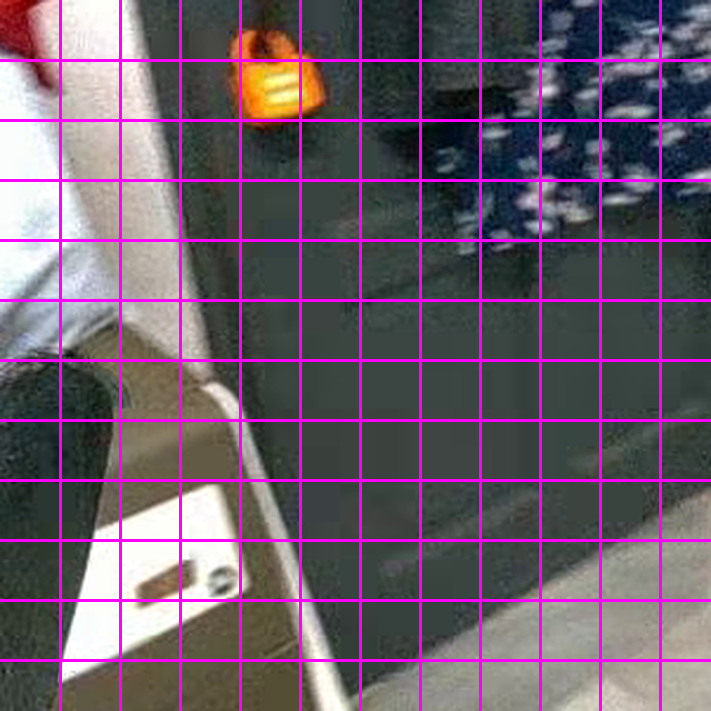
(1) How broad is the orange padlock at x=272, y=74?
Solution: 76 mm
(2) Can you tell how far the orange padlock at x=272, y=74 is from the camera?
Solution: 804 mm
